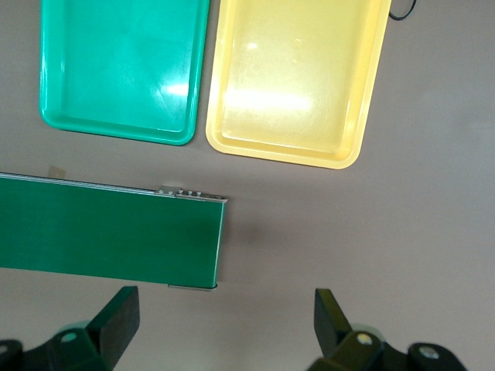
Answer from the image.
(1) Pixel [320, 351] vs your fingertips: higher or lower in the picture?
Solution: Pixel [320, 351] is lower in the picture.
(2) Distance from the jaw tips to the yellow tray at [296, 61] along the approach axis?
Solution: 37.1 cm ahead.
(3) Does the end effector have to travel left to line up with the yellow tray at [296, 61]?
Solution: no
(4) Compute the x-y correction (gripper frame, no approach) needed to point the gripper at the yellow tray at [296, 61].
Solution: Shift 9.4 cm right and 23.2 cm up.
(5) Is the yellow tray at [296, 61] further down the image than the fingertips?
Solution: No.
